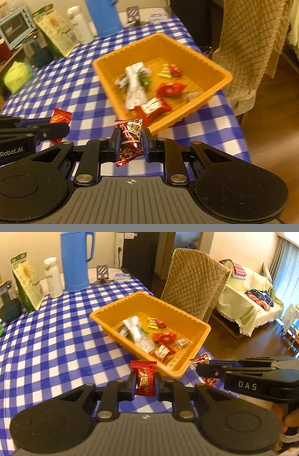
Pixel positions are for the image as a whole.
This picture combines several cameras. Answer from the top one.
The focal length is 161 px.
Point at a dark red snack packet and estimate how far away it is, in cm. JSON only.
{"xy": [130, 141], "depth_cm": 13.2}
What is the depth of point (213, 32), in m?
1.984
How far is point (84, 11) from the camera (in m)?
1.282
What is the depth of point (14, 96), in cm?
58.3
